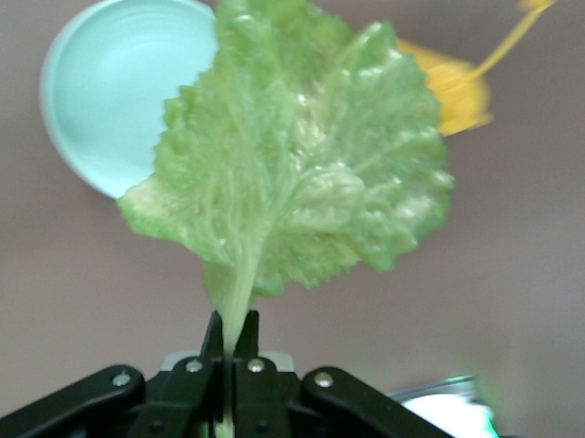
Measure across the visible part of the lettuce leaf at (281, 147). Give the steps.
Real size ≈ 11.1 cm
Edges: (164, 238), (402, 54)
Size in the image = sqrt((402 - 164)^2 + (238 - 54)^2) = 301 px
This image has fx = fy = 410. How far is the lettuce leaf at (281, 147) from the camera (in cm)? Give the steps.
Distance from the camera = focal length * real size / size in the image = 410 * 11.1 / 301 = 15.1 cm
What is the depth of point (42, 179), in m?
0.418
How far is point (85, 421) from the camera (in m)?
0.096
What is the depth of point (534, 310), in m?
0.564
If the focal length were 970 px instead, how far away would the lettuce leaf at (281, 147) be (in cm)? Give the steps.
Distance from the camera = focal length * real size / size in the image = 970 * 11.1 / 301 = 35.8 cm
